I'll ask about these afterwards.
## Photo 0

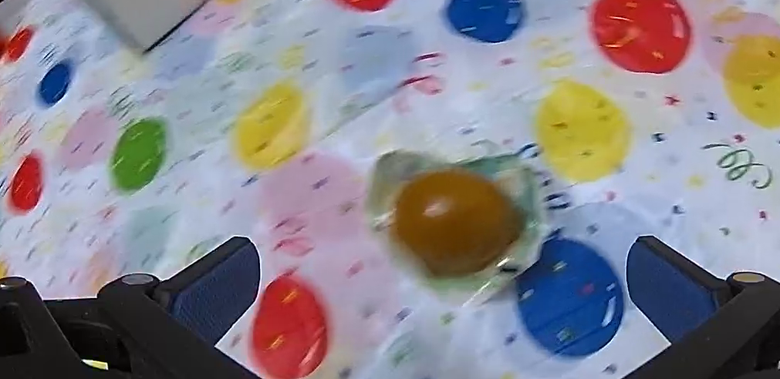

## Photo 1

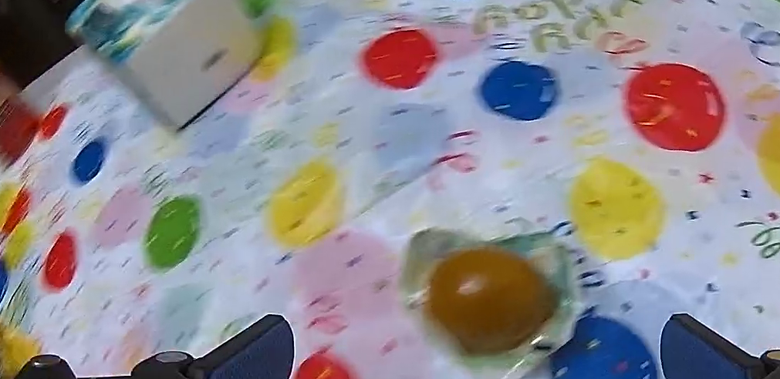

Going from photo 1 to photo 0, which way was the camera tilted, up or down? Down.
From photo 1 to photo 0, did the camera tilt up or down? Down.
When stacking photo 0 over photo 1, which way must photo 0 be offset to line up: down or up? Down.
